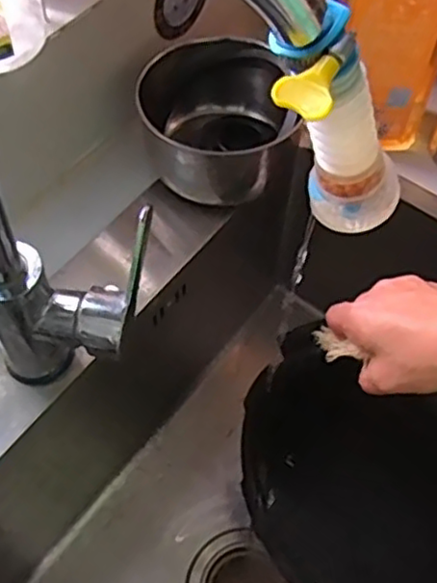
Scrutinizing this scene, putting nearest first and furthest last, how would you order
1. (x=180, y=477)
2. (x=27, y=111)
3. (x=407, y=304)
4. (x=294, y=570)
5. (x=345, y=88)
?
1. (x=345, y=88)
2. (x=407, y=304)
3. (x=27, y=111)
4. (x=294, y=570)
5. (x=180, y=477)

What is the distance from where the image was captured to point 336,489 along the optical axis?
60.7 cm

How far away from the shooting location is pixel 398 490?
1.966 ft

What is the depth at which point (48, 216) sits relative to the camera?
0.56 m

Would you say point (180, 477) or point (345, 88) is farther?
point (180, 477)

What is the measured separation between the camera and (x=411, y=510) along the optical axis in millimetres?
596

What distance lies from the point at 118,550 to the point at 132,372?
183 millimetres

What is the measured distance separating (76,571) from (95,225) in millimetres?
311

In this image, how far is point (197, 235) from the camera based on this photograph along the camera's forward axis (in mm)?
621

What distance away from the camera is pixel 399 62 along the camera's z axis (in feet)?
1.80

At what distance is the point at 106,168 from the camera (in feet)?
1.94

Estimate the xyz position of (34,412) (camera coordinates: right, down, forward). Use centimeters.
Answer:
(-12.9, 8.5, 48.0)

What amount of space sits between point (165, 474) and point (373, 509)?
20.4 centimetres

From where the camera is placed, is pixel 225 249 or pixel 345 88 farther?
pixel 225 249

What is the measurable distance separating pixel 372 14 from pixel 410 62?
0.06 metres

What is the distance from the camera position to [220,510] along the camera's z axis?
68.6 cm

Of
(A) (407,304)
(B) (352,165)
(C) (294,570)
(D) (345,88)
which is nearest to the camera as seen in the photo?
(D) (345,88)

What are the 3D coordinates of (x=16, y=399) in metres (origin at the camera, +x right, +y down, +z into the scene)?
(-0.143, 0.076, 0.483)

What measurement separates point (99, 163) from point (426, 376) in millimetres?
326

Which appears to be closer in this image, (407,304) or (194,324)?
(407,304)

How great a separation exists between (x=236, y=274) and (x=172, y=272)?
105 mm

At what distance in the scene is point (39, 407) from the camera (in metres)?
0.48

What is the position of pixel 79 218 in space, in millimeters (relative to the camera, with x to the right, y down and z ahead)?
(-119, -63, 587)
